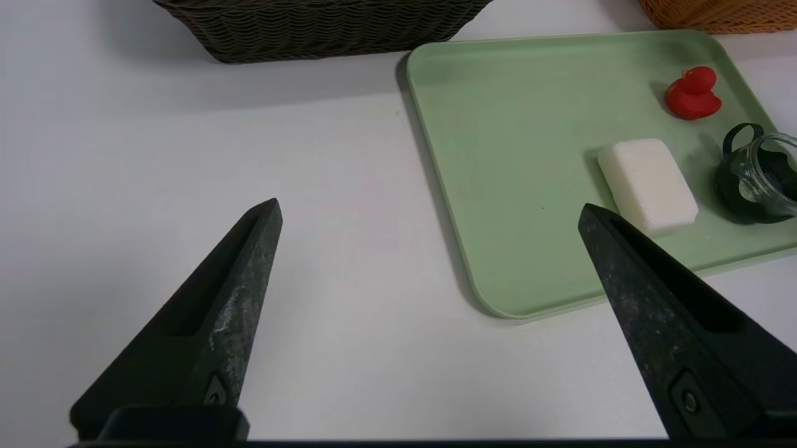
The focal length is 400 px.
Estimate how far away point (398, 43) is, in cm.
37.6
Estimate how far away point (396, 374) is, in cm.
27.6
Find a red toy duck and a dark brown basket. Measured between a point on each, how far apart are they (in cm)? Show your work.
Red toy duck: at (692, 93), depth ≈ 39.7 cm
Dark brown basket: at (311, 25), depth ≈ 31.6 cm
Difference in the image plane ≈ 36.4 cm
Depth difference = 39.7 − 31.6 = 8.1 cm
Total distance = √(difference in the image plane² + depth difference²) = √(36.4² + 8.1²) = 37.3 cm
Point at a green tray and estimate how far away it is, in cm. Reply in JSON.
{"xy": [517, 156], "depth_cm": 36.2}
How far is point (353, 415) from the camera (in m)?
0.262
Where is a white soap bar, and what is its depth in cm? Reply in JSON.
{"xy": [648, 183], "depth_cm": 34.0}
